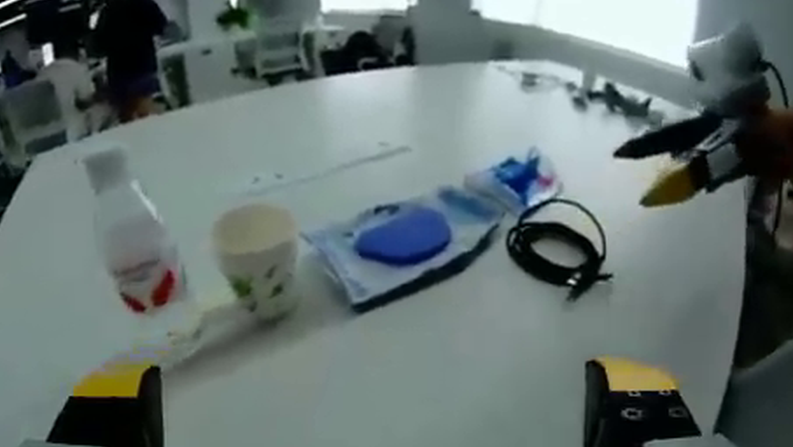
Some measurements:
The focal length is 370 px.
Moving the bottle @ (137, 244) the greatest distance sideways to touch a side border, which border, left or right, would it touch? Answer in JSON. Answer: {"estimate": "right"}
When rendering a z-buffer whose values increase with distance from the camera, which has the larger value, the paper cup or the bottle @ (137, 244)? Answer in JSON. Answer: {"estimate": "the paper cup"}
